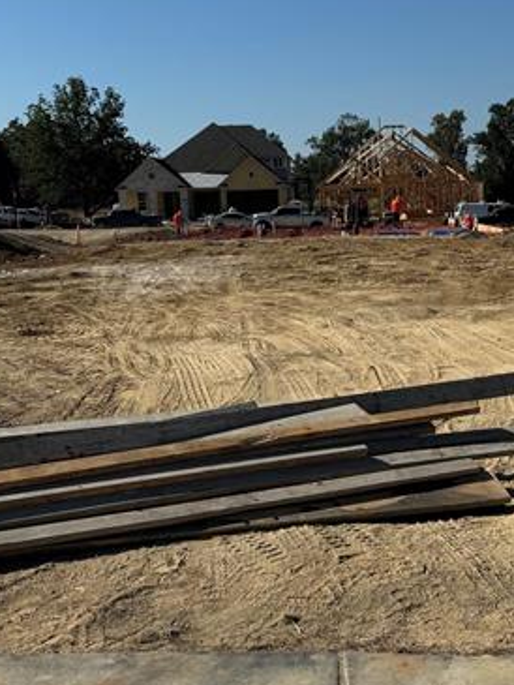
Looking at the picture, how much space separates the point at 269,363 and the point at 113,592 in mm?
7205

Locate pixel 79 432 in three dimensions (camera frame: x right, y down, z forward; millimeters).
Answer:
(-1138, 584, 6210)

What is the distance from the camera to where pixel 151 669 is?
4.31 meters

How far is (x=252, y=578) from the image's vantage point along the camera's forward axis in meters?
5.27

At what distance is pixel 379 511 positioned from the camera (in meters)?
6.02

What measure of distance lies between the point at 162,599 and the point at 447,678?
1.68 meters

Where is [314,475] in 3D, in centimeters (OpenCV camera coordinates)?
(38, 87, 621)

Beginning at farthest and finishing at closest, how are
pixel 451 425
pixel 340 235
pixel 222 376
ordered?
1. pixel 340 235
2. pixel 222 376
3. pixel 451 425

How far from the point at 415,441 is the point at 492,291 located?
11.8m

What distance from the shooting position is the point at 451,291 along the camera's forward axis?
717 inches

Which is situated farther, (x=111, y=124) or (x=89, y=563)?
(x=111, y=124)

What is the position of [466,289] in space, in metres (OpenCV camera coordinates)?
(4.03, -1.01, 18.32)

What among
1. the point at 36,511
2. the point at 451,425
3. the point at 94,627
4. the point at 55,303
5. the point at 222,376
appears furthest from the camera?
the point at 55,303

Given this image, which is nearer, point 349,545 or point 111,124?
point 349,545

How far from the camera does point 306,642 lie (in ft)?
15.0

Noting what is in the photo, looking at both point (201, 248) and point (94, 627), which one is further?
point (201, 248)

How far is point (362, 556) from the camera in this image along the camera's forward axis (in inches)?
216

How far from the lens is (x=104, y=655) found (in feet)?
14.7

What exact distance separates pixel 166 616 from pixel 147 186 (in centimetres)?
7523

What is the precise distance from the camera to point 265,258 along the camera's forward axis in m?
27.8

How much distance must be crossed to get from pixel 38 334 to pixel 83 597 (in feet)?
34.0

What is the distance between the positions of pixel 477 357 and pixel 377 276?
31.8 ft

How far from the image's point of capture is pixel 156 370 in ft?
39.5
